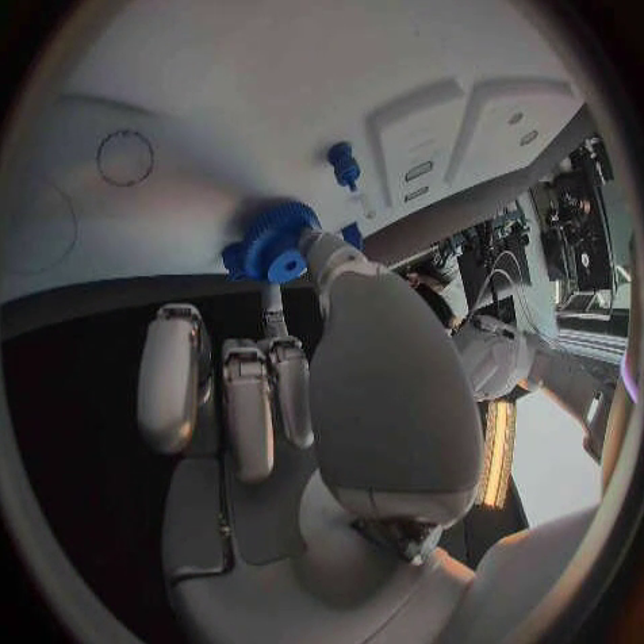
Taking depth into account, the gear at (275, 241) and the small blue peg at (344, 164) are 6.3 cm apart.
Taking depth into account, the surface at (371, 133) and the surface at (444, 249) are 152.1 cm apart.
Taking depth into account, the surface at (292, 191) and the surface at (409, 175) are 8.9 cm apart.
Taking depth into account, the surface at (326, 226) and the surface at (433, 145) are 11.2 cm apart.
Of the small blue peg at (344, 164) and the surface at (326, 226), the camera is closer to the small blue peg at (344, 164).
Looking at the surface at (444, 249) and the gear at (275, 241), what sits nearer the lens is the gear at (275, 241).
